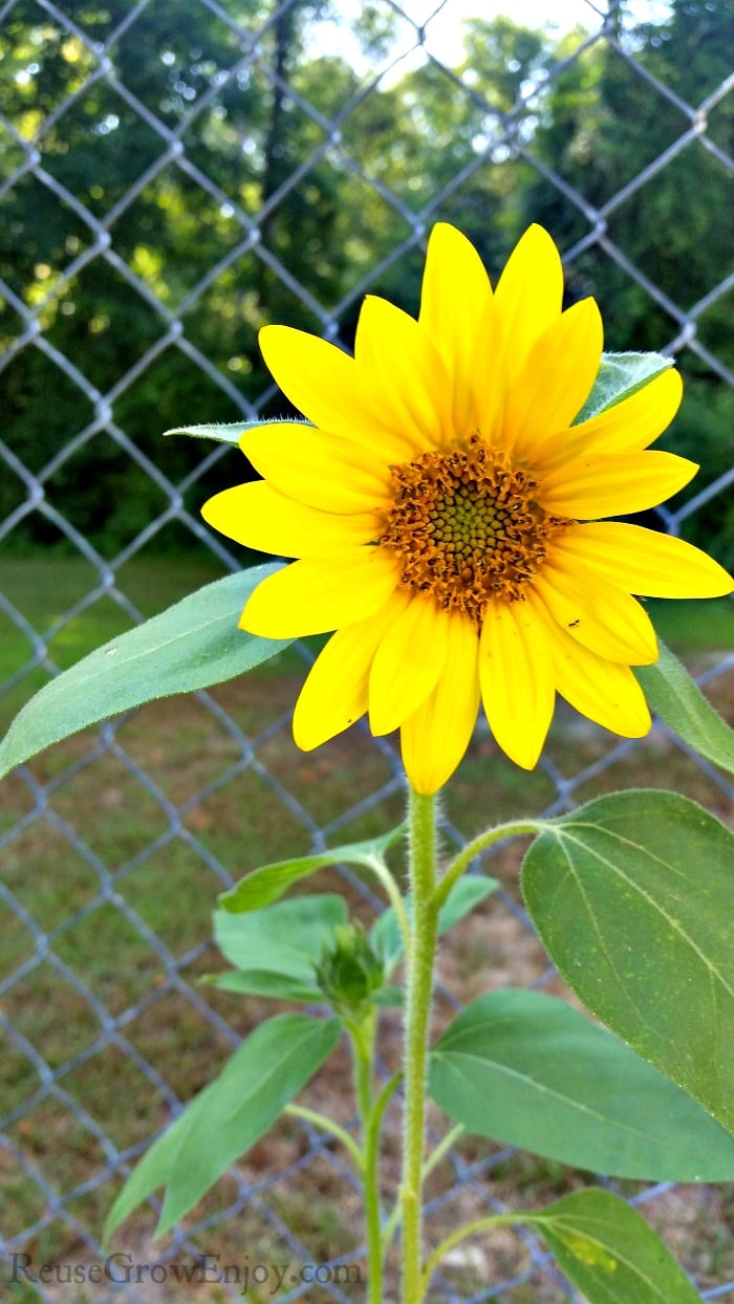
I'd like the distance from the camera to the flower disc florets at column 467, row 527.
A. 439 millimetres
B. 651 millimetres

A.

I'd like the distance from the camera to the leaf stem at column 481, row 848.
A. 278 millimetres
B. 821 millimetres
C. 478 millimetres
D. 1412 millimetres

C.

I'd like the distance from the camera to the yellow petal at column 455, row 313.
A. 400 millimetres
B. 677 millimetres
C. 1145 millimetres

A.

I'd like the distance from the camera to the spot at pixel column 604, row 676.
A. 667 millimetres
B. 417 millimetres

B.

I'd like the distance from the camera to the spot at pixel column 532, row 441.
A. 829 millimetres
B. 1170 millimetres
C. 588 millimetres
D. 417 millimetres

D.

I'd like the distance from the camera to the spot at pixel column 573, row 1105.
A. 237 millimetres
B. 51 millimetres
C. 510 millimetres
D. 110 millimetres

C.

